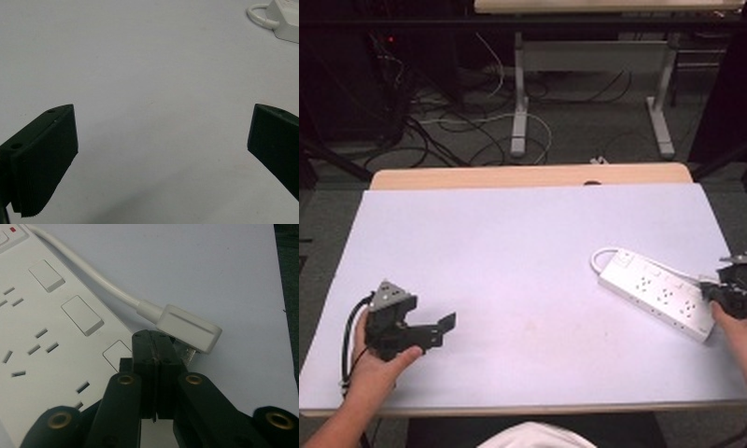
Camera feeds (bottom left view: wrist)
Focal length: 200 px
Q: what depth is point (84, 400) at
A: about 0.107 m
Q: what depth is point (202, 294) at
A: about 0.172 m
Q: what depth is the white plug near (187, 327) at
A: about 0.121 m
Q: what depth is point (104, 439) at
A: about 0.048 m
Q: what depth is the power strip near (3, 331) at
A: about 0.120 m
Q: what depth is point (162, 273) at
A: about 0.179 m
